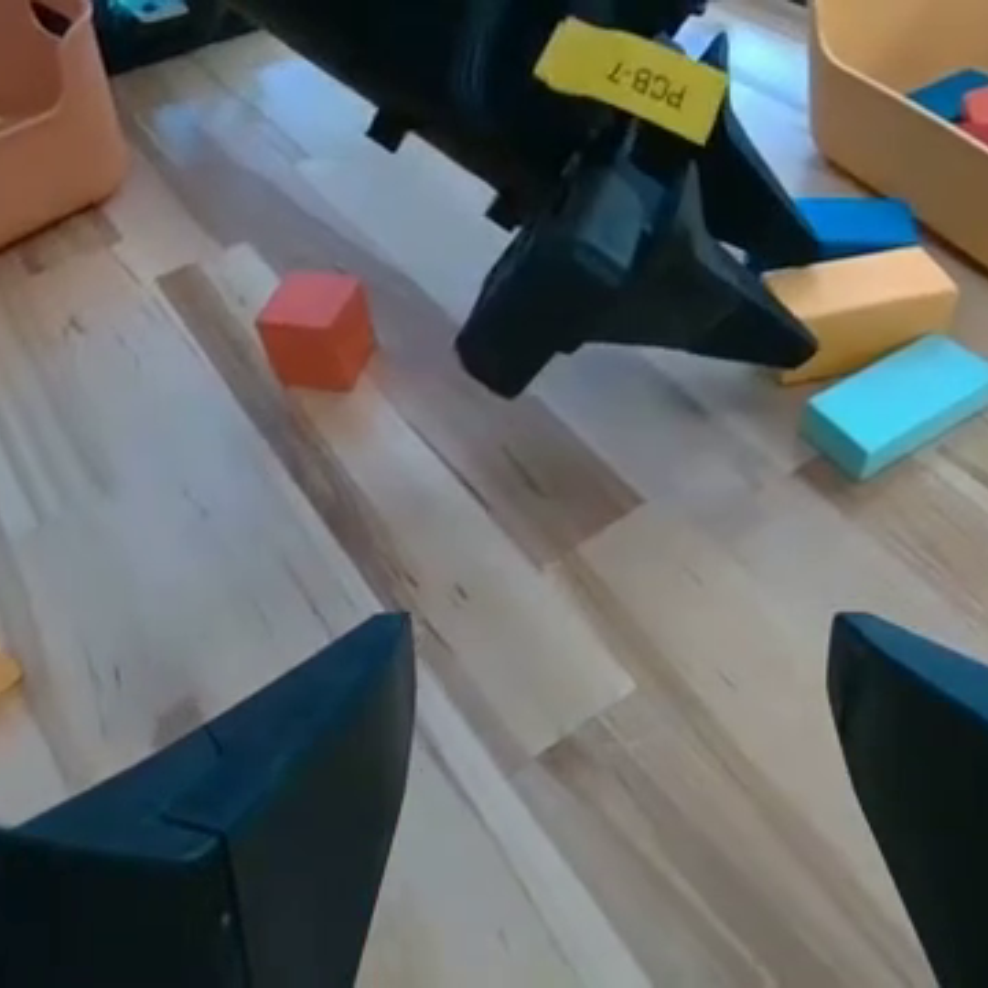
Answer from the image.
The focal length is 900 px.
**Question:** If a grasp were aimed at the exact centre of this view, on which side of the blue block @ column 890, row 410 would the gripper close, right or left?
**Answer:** left

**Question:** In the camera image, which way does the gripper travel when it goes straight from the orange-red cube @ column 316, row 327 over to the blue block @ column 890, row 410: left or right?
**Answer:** right

